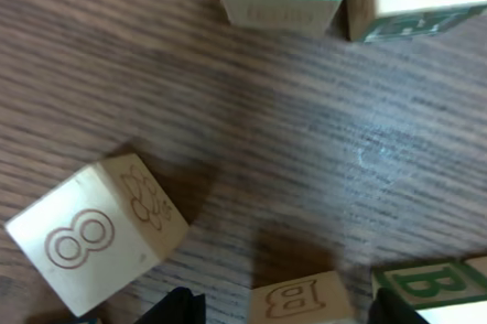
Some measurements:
Query: Moving the center of a region of interest from the pale wooden cube seen at [103, 227] over to the green-faced cube seen at [457, 301], is the horizontal move to the left or right? Return JSON.
Result: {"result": "right"}
Query: Suppose the picture is rotated 180 degrees. Which side of the gripper would the pale wooden cube seen at [103, 227] then be on, left or right? Return JSON.
Result: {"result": "right"}
Query: Would a person facing the camera need to reach to their left to get the green-faced cube seen at [457, 301]? Return JSON.
Result: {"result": "yes"}
